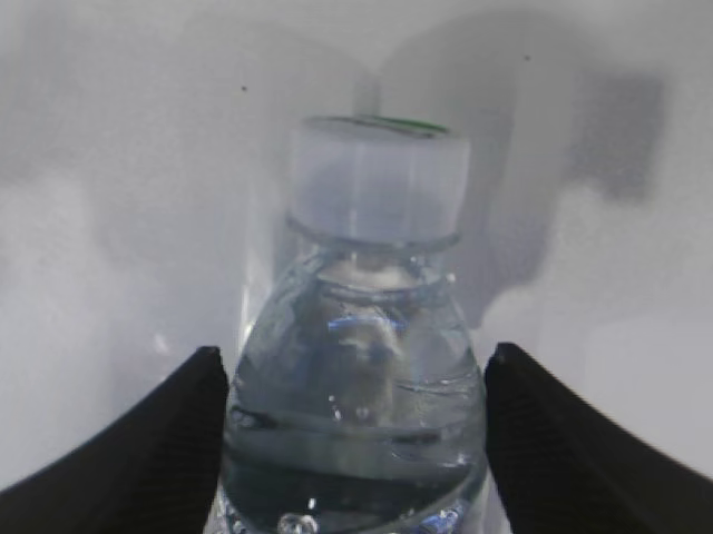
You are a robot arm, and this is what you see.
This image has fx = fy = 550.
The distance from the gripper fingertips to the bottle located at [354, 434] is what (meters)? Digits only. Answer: 0.022
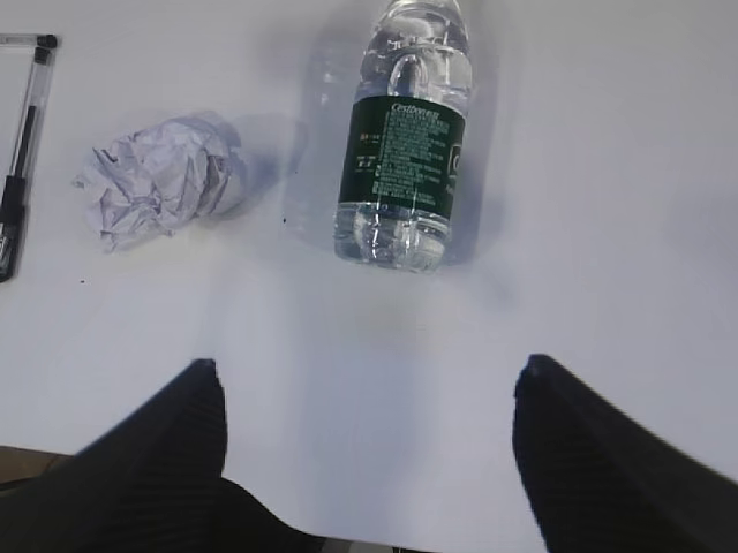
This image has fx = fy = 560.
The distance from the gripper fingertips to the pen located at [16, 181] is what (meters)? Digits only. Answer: 0.323
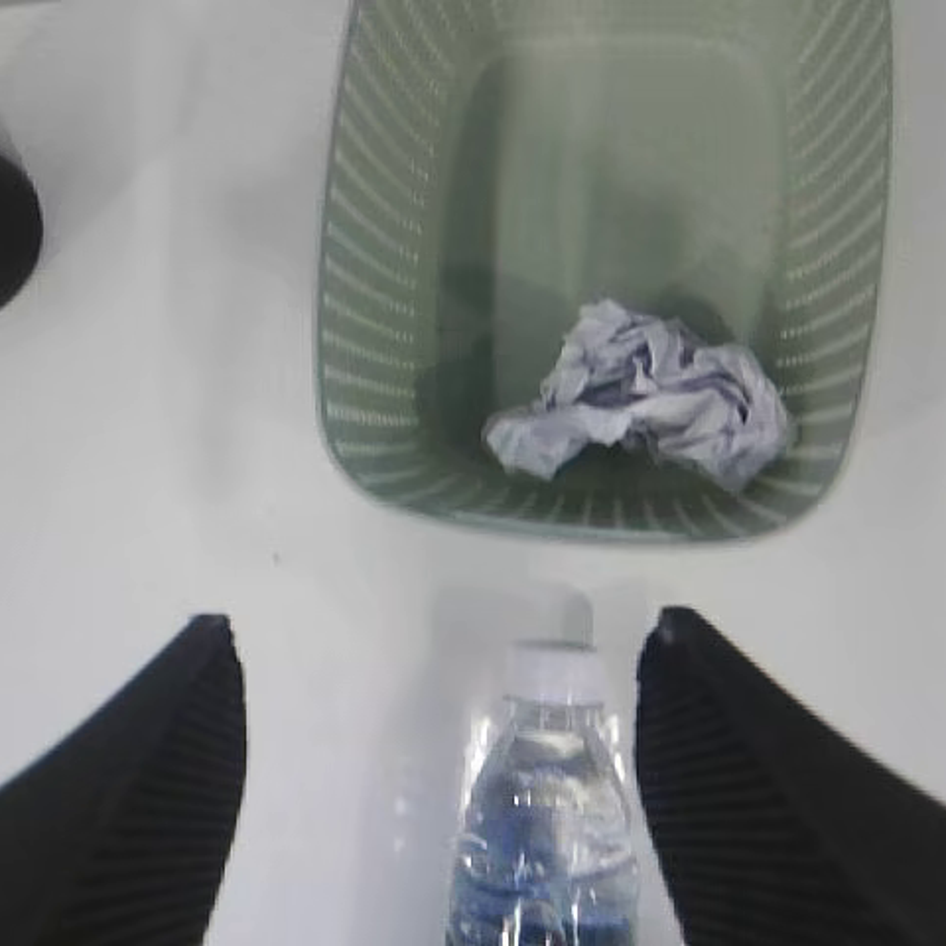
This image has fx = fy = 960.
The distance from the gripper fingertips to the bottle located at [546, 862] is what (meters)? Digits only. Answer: 0.206
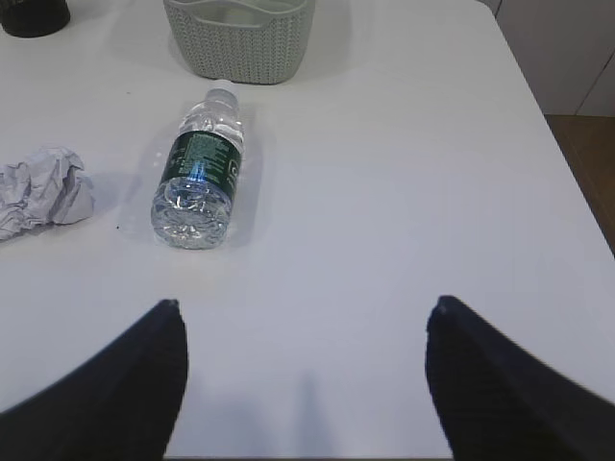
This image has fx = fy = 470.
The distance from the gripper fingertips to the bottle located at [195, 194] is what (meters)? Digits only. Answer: 0.251
